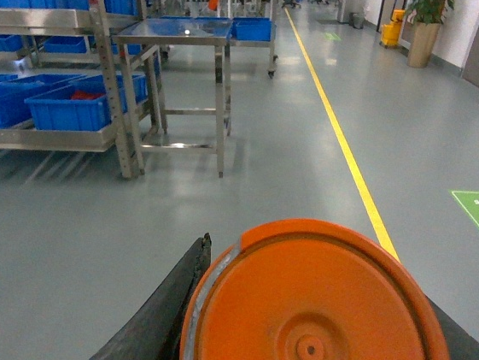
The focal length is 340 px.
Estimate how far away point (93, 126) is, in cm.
170.5
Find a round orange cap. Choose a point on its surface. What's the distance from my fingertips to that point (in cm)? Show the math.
Where the fingertips would meet: at (273, 247), depth ≈ 10.1 cm
Round orange cap: at (313, 298), depth ≈ 6.3 cm
Ahead = object depth − fingertip depth = 6.3 − 10.1 = -3.8 cm
Right of the fingertips ≈ 0.4 cm
Down from the fingertips ≈ 0.1 cm
Distance = √(ahead² + right² + down²) = √((-3.8)² + 0.4² + 0.1²) = 3.8 cm
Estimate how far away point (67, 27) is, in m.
1.417
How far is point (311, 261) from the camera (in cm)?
6.5
